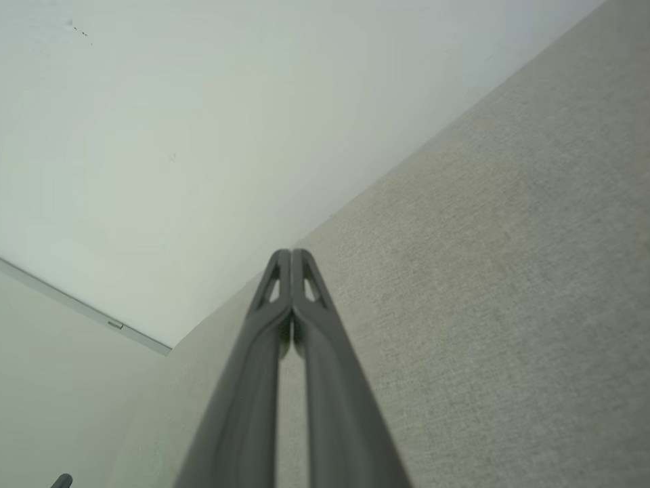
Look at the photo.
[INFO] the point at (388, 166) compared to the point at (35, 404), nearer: The point at (388, 166)
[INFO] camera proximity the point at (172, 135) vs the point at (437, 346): The point at (437, 346)
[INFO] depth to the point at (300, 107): 587 millimeters
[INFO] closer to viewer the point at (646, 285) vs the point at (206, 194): The point at (646, 285)
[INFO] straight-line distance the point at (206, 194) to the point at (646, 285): 683 millimeters
